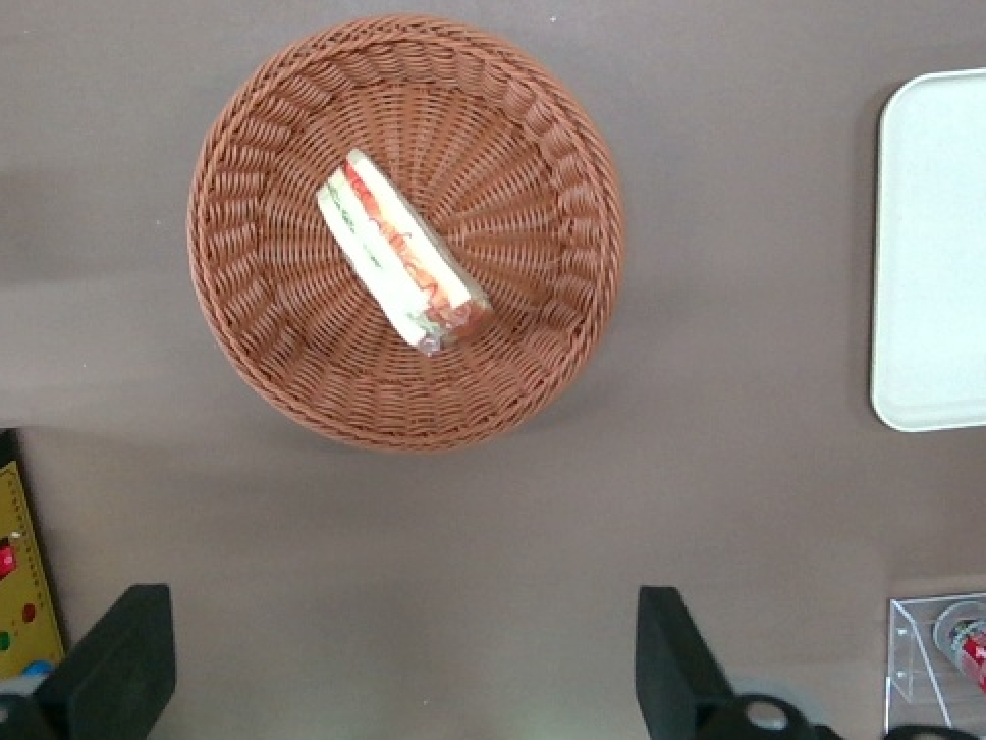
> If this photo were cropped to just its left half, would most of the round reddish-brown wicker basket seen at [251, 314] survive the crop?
yes
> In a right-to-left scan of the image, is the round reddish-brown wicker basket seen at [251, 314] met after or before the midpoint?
after
